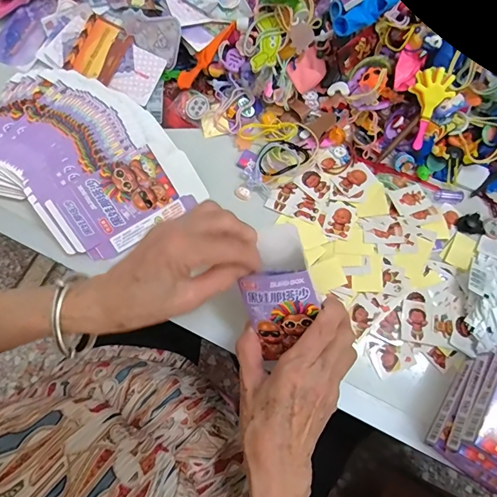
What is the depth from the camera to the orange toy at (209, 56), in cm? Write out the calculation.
Opposite edges: (234, 22), (178, 87)
Actual span across the view ≈ 10.1 cm
Span in pixels = sqrt((234 - 178)^2 + (87 - 22)^2) = 86 px
Focal length ≈ 360 px
Depth = focal length * actual span / span in pixels = 360 * 10.1 / 86 = 42.3 cm
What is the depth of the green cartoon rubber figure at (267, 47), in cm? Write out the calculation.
Opposite edges: (267, 14), (259, 71)
Actual span across the view ≈ 6.5 cm
Span in pixels = sqrt((267 - 259)^2 + (71 - 14)^2) = 58 px
Depth = focal length * actual span / span in pixels = 360 * 6.5 / 58 = 40.3 cm
